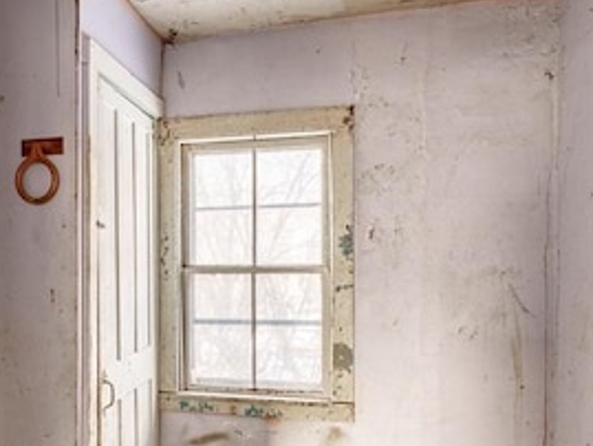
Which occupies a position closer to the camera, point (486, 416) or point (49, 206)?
point (49, 206)

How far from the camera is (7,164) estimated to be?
2189mm

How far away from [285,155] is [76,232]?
1385 mm

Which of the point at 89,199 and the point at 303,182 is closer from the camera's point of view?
the point at 89,199

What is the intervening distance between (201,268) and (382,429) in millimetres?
1245

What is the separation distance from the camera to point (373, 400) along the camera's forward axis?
3.03 meters

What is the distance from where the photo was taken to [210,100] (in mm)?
3218

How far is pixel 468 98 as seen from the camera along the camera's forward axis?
3.13 meters

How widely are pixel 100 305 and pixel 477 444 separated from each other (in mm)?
1937

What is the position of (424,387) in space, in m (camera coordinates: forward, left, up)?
(3.02, -0.61, -0.82)

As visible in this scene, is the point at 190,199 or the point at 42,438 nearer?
the point at 42,438

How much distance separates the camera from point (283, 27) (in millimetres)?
3251

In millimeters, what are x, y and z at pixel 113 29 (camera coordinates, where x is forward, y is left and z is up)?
(2589, 816, 838)

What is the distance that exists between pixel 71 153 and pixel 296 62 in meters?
1.45

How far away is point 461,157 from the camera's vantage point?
3110 mm

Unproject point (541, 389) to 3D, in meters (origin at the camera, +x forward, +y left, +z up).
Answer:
(2.99, -1.12, -0.80)

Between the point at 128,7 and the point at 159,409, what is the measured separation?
2.03m

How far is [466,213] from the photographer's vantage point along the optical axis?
10.1 ft

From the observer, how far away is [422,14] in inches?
126

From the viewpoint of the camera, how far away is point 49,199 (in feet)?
7.04

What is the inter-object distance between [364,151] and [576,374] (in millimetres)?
1376
